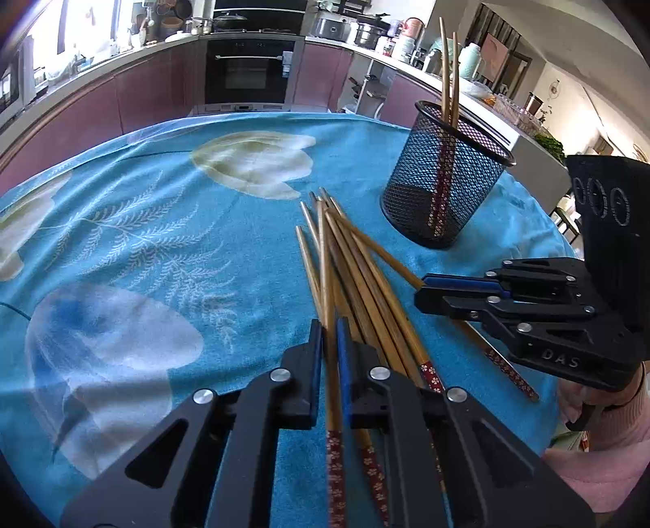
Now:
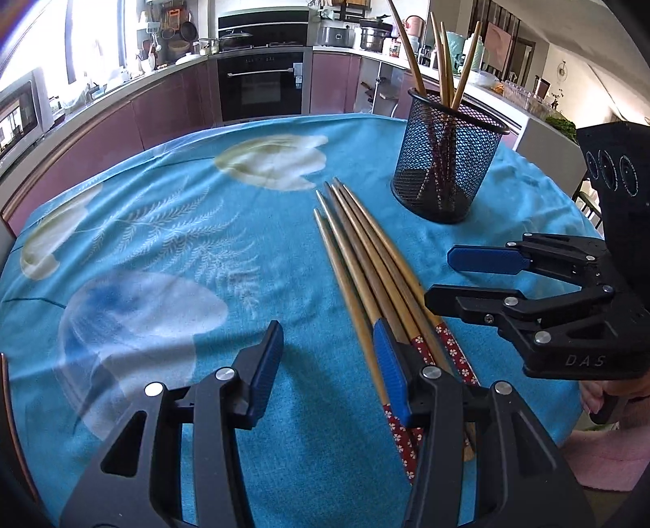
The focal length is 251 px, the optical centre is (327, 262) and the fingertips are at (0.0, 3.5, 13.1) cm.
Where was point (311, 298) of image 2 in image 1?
[294, 331]
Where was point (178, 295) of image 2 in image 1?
[148, 319]
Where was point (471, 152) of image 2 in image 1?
[472, 178]
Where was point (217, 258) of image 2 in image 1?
[191, 278]
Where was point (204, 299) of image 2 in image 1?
[176, 326]
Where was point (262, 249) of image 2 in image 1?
[240, 269]
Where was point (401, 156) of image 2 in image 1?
[395, 170]
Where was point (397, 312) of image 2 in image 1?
[382, 348]
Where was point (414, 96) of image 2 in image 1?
[421, 110]
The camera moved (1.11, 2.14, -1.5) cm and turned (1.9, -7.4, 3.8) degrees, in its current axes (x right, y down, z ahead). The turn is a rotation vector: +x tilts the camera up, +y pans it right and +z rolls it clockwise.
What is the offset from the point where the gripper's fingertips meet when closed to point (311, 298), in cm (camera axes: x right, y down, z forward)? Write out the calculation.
In image 1: (294, 331)
Lens distortion: small
With the camera's turn undone = (294, 331) rotated by (-1.9, 7.4, -3.8) degrees = (331, 340)
Shift in y = 340 - 298 = 42 px
Pixels from centre = 340 - 262 = 78 px
Depth = (focal length · move down - pixels from centre · move ahead) / shift = (251 · 2.14 - 78 · (-1.5)) / 42 = (537.14 - (-117)) / 42 = 654.14 / 42 = 15.6 cm
Right of the camera = (x - centre x) · depth / focal length = (311 - 327) · 15.6 / 251 = -1.0 cm
Down from the camera = (y - centre y) · depth / focal length = (298 - 262) · 15.6 / 251 = 2.2 cm
Offset = (right, down, depth) - fingertips = (-1.0, 2.2, 15.6) - (0.0, 3.5, 13.1) = (-1.0, -1.3, 2.5) cm
Between the fingers? no
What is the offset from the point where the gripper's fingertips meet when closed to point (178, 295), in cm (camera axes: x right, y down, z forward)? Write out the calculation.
In image 1: (148, 319)
Lens distortion: too large to triangulate
Depth by eye ≈ 13.7 cm
Right of the camera ≈ -9.4 cm
Down from the camera ≈ 2.1 cm
Offset = (right, down, depth) - fingertips = (-9.4, 2.1, 13.7) - (0.0, 3.5, 13.1) = (-9.4, -1.4, 0.6) cm
Between the fingers? no
